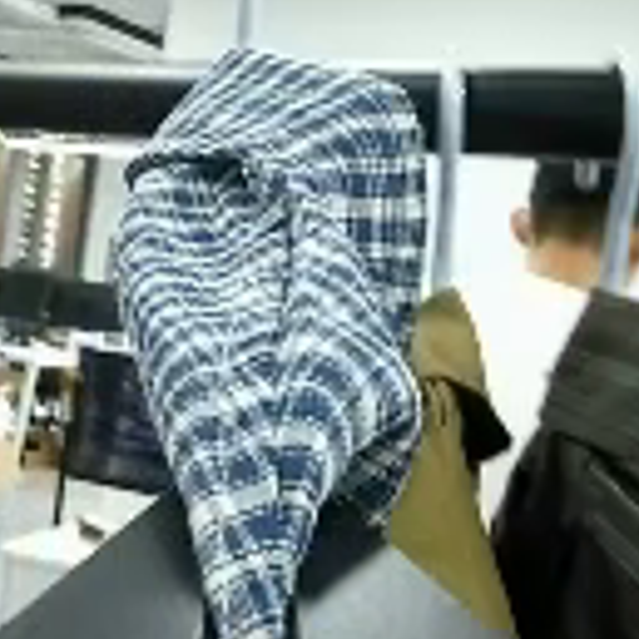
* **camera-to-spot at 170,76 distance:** 381 mm
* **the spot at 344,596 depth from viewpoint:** 113 mm
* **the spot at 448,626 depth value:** 108 mm
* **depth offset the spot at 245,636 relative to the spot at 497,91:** -242 mm
